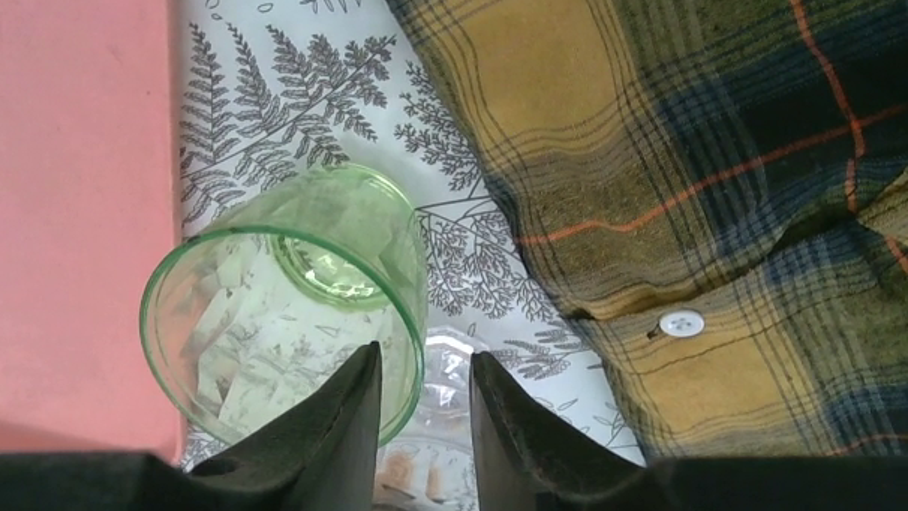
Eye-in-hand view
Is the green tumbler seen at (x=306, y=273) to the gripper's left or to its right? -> Going by the photo, left.
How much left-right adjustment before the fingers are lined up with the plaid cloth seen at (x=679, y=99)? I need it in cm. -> Roughly 6.5cm to the right.
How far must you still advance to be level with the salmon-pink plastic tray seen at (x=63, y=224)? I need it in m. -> Roughly 0.080m ahead of the tips.
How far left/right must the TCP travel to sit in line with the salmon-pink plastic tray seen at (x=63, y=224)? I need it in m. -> 0.139m to the left.
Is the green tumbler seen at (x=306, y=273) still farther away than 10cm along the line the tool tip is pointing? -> Nope.
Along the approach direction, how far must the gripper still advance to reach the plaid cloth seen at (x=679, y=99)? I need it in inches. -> I'd say 2.1in.
